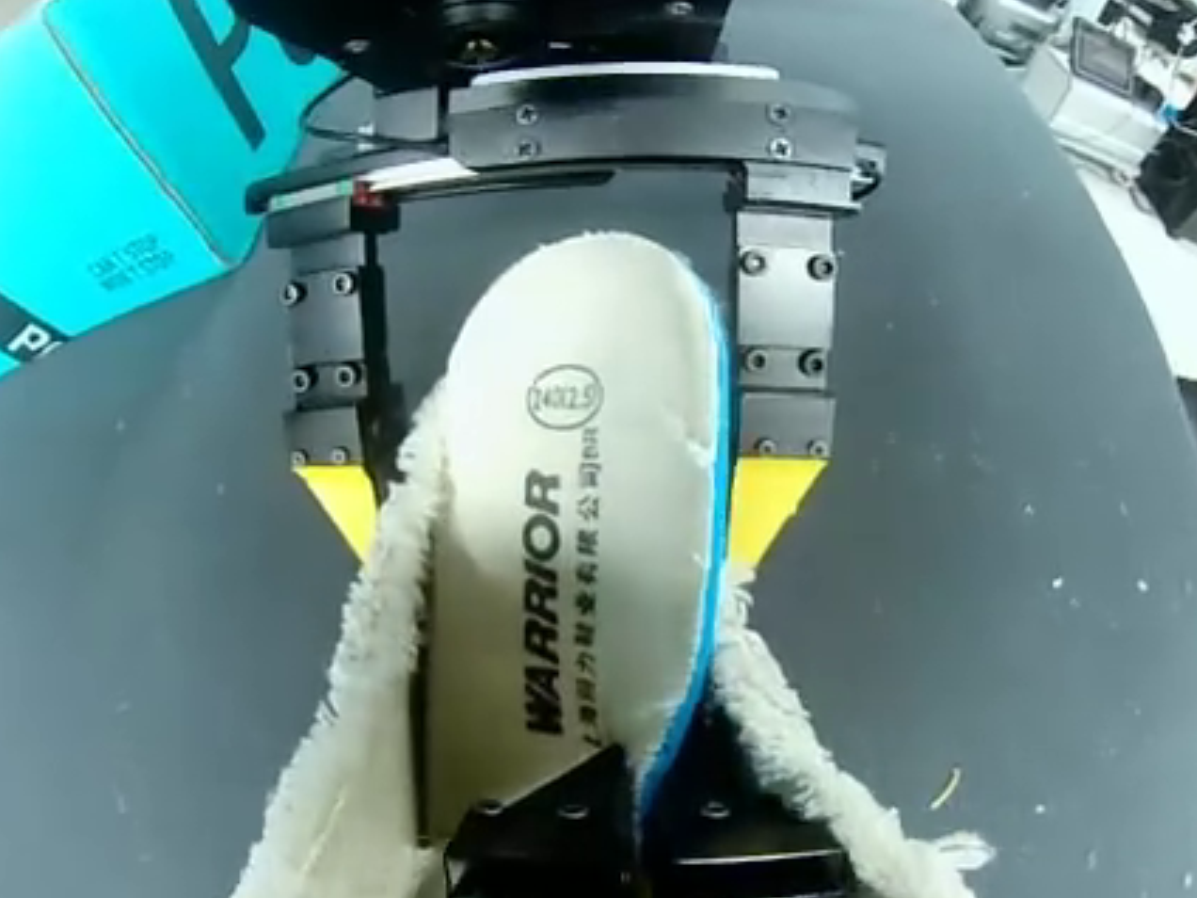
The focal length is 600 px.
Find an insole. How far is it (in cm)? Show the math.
Pixel: (577, 557)
Edge pixels: (436, 531), (724, 545)
Span in the image = √((724 - 436)² + (545 - 531)²) = 288 px
Actual span ≈ 5.3 cm
Distance = focal length · actual span / span in the image = 600 · 5.3 / 288 = 11.0 cm
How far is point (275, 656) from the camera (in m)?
0.151
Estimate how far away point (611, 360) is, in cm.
10.8
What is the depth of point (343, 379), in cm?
11.8
